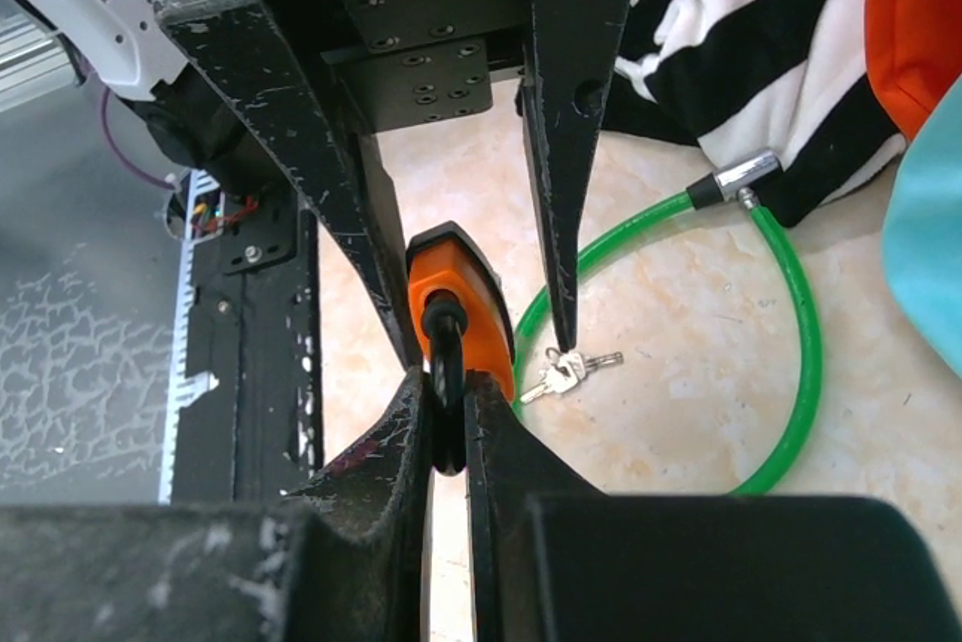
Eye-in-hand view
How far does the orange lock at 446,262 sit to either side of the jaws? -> It's 0.3cm left.
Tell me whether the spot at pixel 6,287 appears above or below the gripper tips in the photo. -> The spot at pixel 6,287 appears above the gripper tips in the photo.
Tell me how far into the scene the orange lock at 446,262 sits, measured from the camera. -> Estimated at 16.2cm.
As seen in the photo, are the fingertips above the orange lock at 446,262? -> No.
